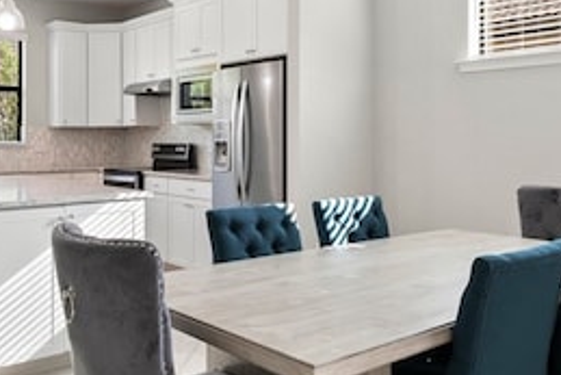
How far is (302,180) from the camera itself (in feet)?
13.7

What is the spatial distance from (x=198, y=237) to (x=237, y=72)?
55.2 inches

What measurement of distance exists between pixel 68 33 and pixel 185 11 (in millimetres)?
1771

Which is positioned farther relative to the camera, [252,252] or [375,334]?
[252,252]

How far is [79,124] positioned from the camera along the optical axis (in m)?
6.68

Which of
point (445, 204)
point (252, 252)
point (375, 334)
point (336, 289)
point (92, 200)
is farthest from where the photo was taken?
point (445, 204)

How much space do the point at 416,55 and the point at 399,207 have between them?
1053 mm

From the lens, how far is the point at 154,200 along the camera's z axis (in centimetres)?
596

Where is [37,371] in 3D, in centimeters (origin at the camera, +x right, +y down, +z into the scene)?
(-126, 94, 346)

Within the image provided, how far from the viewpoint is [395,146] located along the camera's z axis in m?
4.45

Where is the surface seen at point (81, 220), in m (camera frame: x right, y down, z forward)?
(-1.05, 0.16, 3.43)

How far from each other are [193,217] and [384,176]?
1.70 m

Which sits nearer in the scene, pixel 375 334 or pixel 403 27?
pixel 375 334

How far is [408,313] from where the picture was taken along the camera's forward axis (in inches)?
67.2

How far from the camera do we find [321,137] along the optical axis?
4261 millimetres

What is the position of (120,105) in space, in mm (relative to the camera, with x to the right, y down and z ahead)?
(-1698, -896, 6771)

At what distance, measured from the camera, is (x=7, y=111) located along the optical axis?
6.61 metres

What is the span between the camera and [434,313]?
1.70 m

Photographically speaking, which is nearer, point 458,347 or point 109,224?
point 458,347

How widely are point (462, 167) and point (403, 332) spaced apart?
269 centimetres

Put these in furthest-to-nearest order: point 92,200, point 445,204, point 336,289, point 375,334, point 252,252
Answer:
point 445,204 → point 92,200 → point 252,252 → point 336,289 → point 375,334

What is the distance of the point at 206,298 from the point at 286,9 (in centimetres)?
283

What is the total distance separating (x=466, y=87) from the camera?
396 cm
